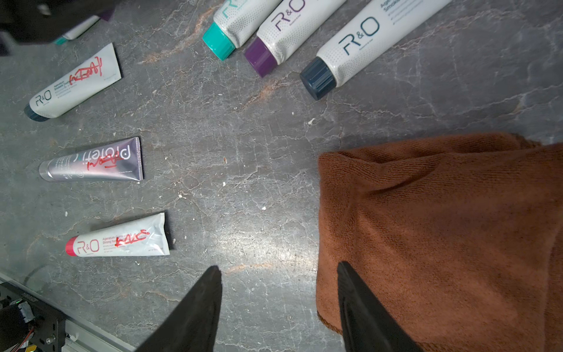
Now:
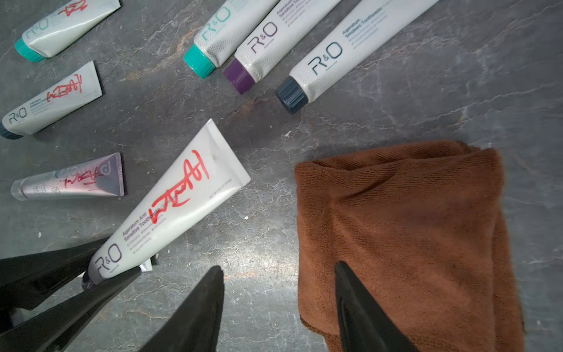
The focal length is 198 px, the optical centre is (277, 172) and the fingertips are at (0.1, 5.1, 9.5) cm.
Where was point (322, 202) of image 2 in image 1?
[349, 196]
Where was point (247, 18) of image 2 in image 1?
out of view
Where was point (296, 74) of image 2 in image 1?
[325, 54]
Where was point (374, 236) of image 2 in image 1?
[405, 236]
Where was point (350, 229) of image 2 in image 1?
[379, 227]
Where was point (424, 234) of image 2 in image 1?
[465, 237]
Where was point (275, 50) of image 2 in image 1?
[301, 27]
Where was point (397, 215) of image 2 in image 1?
[435, 215]
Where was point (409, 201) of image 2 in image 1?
[452, 200]
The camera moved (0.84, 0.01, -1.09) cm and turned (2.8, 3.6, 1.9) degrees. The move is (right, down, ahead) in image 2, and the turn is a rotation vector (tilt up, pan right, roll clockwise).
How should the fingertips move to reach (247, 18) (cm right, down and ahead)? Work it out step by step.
Same point in image 1: out of view, so can't triangulate
Depth ≈ 20.0 cm
Right of the camera ≈ -3.0 cm
Down from the camera ≈ -14.5 cm
Offset = (right, down, depth) - fingertips = (-3.0, -14.5, 20.0) - (0.1, 5.1, 9.5) = (-3.1, -19.6, 10.5) cm
Would closing now pinch that exact spot? no
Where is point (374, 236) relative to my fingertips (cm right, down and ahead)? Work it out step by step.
Same point in image 1: (405, 236)
Lens distortion: small
Without the rotation = (405, 236) rotated by (-2.8, -3.6, -1.9) degrees = (392, 240)
Parallax in x = 392 - 374 = 18 px
Pixels from centre = 392 - 277 = 115 px
Depth = (focal length × move right - pixels from centre × move ahead) / parallax = (198 × 0.84 - 115 × (-1.09)) / 18 = (166.32 - (-125.35)) / 18 = 291.67 / 18 = 16.2 cm
Right of the camera ≈ 8.0 cm
Down from the camera ≈ 4.9 cm
Offset = (right, down, depth) - fingertips = (8.0, 4.9, 16.2) - (0.1, 5.1, 9.5) = (7.9, -0.2, 6.7) cm
Would closing now pinch that exact spot? no
